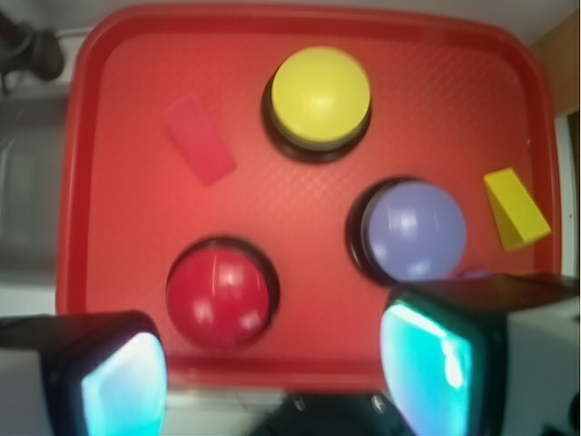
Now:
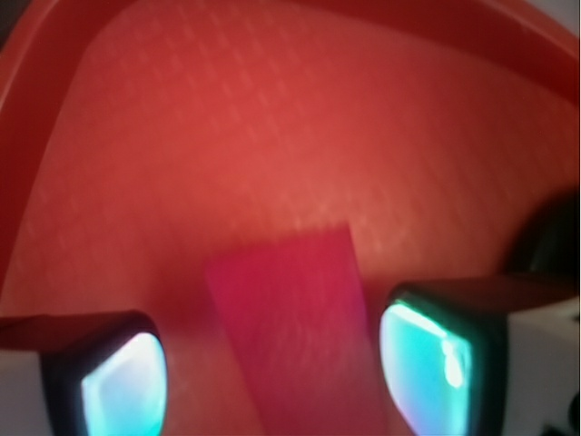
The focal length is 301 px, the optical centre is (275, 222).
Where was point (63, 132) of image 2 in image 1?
[105, 102]
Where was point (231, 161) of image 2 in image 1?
[175, 97]
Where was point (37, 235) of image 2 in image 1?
[105, 144]
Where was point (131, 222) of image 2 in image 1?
[142, 129]
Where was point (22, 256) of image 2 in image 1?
[100, 154]
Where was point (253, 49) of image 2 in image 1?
[174, 52]
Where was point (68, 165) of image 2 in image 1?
[111, 114]
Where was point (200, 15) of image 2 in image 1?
[149, 43]
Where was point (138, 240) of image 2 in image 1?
[146, 135]
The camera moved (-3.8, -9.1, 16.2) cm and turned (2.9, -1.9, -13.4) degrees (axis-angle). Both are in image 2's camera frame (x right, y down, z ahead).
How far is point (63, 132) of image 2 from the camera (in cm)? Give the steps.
In image 1: (105, 102)
Lens distortion: too large to triangulate
Depth ≈ 10.3 cm
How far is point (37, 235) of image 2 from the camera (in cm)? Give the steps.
In image 1: (105, 144)
Lens distortion: too large to triangulate
Depth ≈ 9.9 cm
